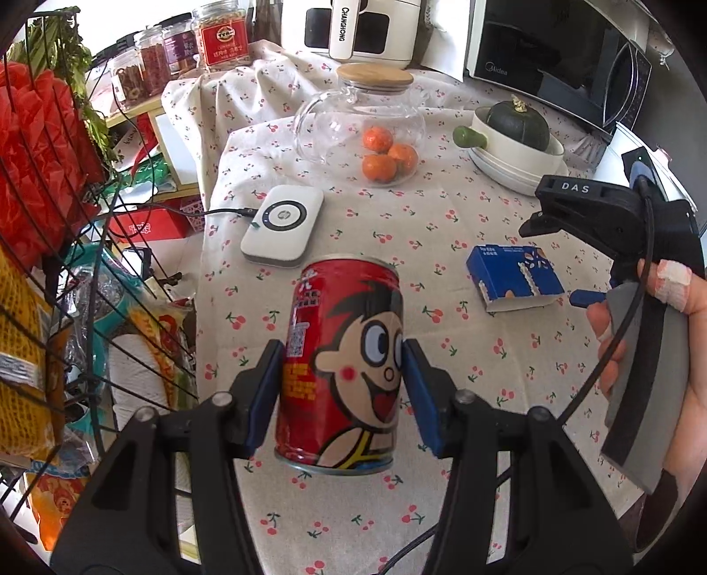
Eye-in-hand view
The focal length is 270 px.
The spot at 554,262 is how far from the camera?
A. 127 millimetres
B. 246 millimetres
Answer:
B
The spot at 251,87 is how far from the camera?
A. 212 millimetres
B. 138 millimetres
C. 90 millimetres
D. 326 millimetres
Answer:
D
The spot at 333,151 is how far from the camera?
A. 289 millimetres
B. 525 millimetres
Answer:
A
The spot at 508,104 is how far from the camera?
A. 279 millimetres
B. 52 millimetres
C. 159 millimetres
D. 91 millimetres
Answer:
A
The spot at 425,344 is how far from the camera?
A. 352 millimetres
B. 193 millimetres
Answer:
B
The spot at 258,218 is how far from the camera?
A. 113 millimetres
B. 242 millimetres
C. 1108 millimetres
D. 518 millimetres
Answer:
B
